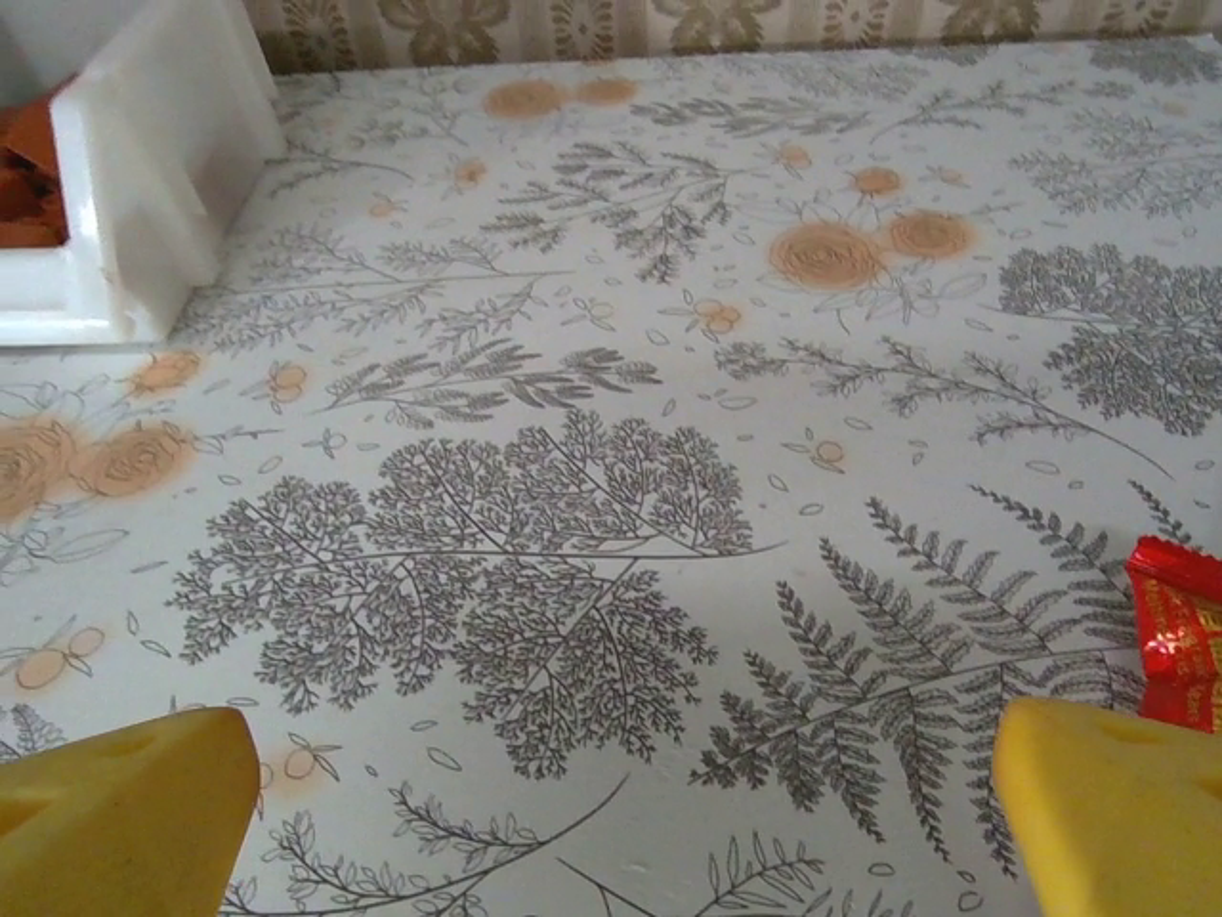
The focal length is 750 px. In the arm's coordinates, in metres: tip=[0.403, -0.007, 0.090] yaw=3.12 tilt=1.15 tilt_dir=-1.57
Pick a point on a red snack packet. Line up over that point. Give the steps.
Red snack packet: at (1177, 581)
Spot straight below the gripper: (645, 878)
Gap right in the picture ≈ 0.123 m
Gap up in the picture ≈ 0.052 m
Picture right, in the arm's axes = (cos(yaw), sin(yaw)) = (cos(3.12), sin(3.12)) = (-1.000, 0.022)
Picture up, in the arm's axes = (-sin(yaw), cos(yaw)) = (-0.022, -1.000)
Move = gap right × picture right + gap up × picture up = 0.123 × (-1.000, 0.022) + 0.052 × (-0.022, -1.000) = (-0.124, -0.049) m
Target = tip + move = (0.403, -0.007) + (-0.124, -0.049) = (0.279, -0.056) m
Distance to move = √((-0.124)² + (-0.049)²) = 0.133 m
Lined up already (within 0.02 m)? 0.133 ≥ 0.02, so no
